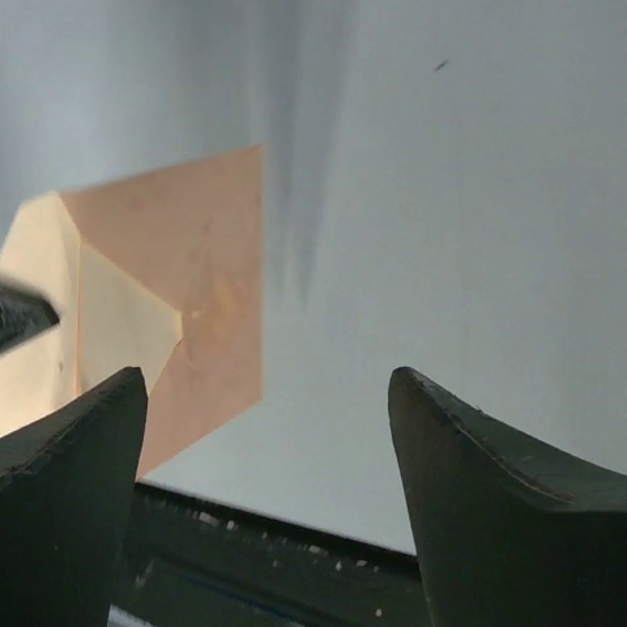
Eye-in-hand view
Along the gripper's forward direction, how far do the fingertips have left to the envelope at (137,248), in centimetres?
8.8
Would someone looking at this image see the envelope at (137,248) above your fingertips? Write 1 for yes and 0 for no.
1
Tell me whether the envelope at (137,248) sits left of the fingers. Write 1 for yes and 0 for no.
1
